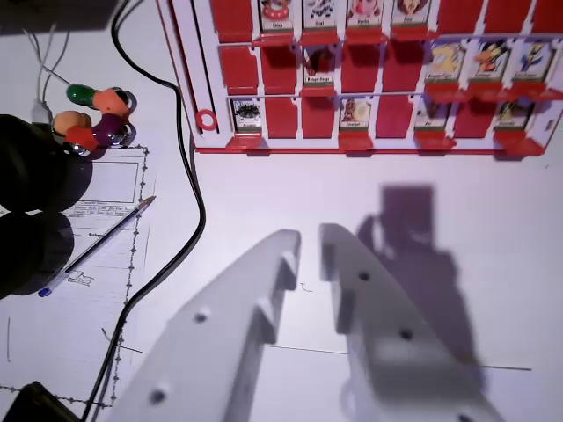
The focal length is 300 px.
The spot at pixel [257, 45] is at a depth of 227 mm.
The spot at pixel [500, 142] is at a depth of 253 mm.
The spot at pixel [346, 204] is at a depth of 278 mm.
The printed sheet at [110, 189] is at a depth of 304 mm.
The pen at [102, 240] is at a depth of 293 mm.
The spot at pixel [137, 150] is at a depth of 307 mm.
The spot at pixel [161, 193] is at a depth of 298 mm.
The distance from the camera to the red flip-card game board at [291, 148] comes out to 280 mm.
